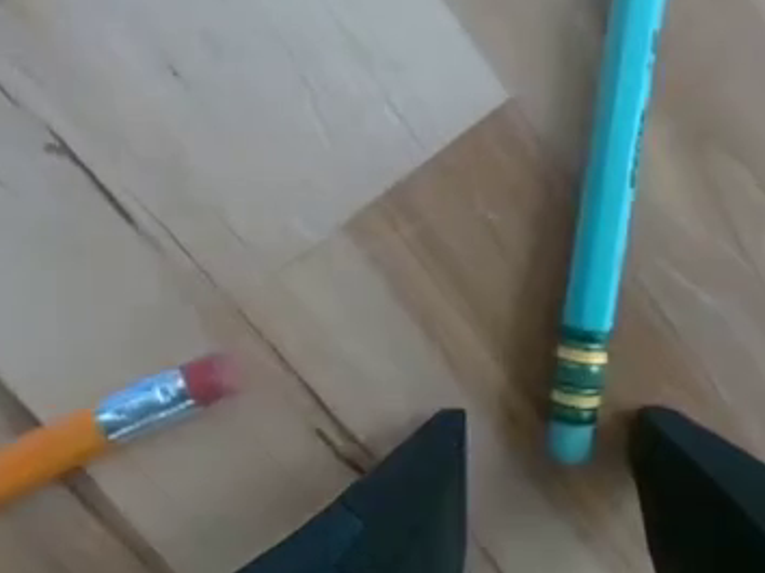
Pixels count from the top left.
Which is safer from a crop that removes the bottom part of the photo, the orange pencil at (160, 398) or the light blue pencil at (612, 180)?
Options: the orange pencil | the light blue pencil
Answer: the light blue pencil
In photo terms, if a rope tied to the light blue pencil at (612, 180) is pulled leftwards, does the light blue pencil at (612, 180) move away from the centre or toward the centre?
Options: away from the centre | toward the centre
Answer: toward the centre
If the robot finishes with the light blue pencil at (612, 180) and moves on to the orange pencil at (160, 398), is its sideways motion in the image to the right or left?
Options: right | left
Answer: left
